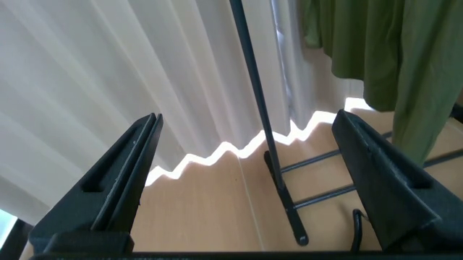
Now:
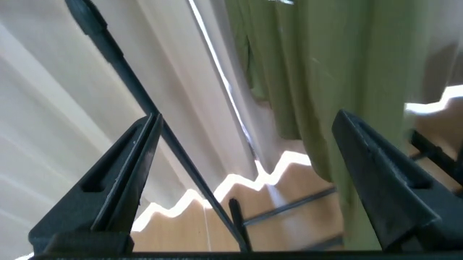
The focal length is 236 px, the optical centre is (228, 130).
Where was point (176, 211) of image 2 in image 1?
[211, 160]
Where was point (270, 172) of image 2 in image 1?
[302, 129]
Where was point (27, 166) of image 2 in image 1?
[93, 99]
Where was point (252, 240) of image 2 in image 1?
[288, 186]
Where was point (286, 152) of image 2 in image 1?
[317, 111]
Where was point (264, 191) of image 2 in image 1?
[296, 145]
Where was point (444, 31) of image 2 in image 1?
out of view
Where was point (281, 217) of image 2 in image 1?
[313, 167]
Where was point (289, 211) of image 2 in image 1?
[320, 162]
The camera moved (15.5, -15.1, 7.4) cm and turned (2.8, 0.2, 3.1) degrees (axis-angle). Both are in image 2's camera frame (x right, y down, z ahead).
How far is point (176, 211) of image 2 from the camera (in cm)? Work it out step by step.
Same point in image 1: (211, 160)
Lens distortion: small
Without the rotation = (211, 160) rotated by (-2.8, -0.2, -3.1) degrees = (212, 173)
Shift in y = 173 - 211 = -38 px
Pixels from centre = 173 - 130 = 43 px
Depth = (focal length × move down - pixels from centre × move ahead) / shift = (236 × (-15.1) - 43 × 7.4) / (-38) = (-3563.6 - 318.2) / (-38) = -3881.8 / (-38) = 102.2 cm
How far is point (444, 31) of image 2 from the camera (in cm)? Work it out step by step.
Same point in image 1: out of view, so can't triangulate
Estimated depth ≈ 71.7 cm
